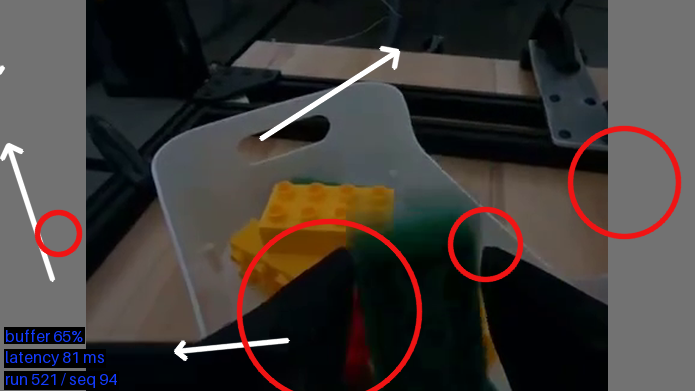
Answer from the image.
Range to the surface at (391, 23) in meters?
2.323
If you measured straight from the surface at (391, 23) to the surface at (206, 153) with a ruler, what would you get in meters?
2.382
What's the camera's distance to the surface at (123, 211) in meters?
0.263
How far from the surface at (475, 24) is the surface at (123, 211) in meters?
2.428
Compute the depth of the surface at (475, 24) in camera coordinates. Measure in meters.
2.261
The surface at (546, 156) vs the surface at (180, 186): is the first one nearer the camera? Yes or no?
no
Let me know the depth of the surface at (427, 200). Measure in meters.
0.203
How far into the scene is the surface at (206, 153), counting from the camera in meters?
0.194
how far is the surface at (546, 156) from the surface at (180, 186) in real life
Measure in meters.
0.238
